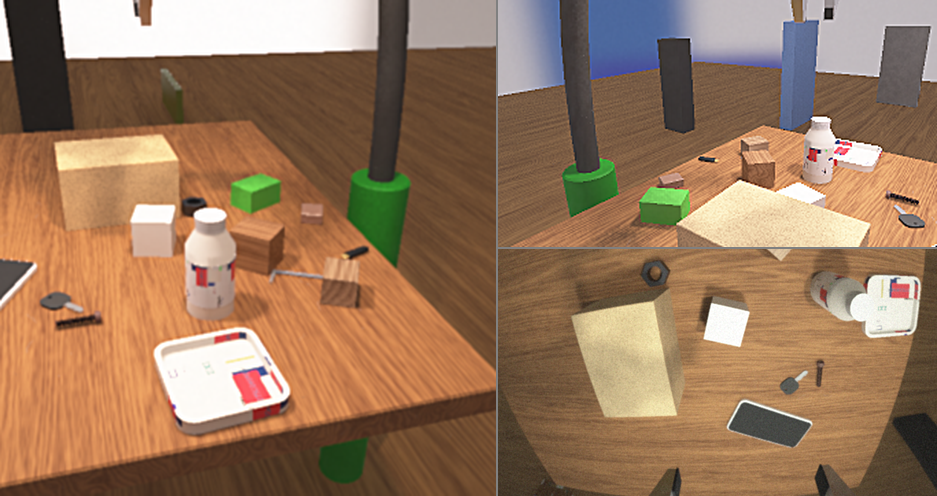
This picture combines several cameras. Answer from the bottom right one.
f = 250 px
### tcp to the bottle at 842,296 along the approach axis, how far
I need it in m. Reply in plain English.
Along the gripper's pointing direction, the bottle at 842,296 lies ahead of the fingertips by 0.180 metres.

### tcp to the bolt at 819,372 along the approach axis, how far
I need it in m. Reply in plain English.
Along the gripper's pointing direction, the bolt at 819,372 lies ahead of the fingertips by 0.258 metres.

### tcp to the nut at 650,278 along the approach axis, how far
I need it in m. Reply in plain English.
Along the gripper's pointing direction, the nut at 650,278 lies ahead of the fingertips by 0.254 metres.

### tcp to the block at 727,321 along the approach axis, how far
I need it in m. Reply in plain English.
Along the gripper's pointing direction, the block at 727,321 lies ahead of the fingertips by 0.219 metres.

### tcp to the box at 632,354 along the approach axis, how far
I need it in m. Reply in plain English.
Along the gripper's pointing direction, the box at 632,354 lies ahead of the fingertips by 0.180 metres.

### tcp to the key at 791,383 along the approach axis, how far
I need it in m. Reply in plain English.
Along the gripper's pointing direction, the key at 791,383 lies ahead of the fingertips by 0.263 metres.

